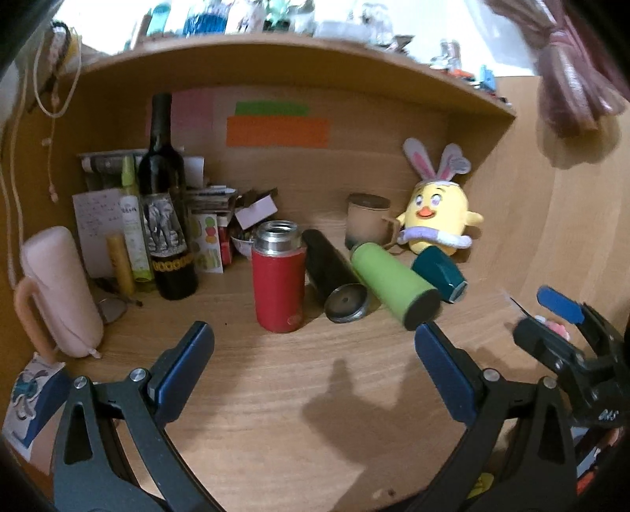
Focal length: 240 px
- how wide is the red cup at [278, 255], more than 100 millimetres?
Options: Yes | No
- No
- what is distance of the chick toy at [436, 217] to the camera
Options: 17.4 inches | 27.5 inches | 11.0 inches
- 17.4 inches
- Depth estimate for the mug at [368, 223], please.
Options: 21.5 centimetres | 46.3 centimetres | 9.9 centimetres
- 46.3 centimetres
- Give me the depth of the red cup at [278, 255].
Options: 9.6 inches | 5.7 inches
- 9.6 inches
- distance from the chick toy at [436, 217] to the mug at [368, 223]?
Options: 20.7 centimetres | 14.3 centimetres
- 14.3 centimetres
